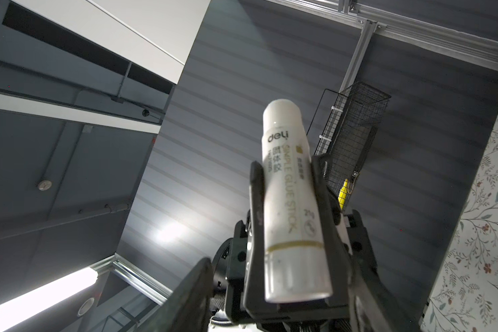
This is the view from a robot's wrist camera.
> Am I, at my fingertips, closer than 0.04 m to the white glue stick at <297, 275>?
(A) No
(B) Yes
B
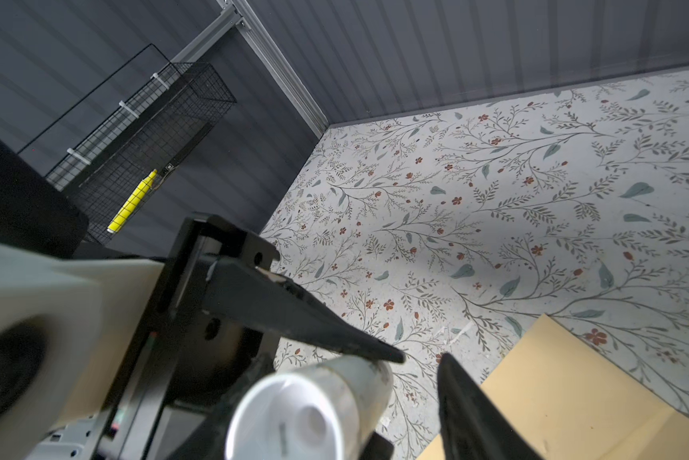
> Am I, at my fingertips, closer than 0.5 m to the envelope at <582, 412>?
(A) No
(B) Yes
B
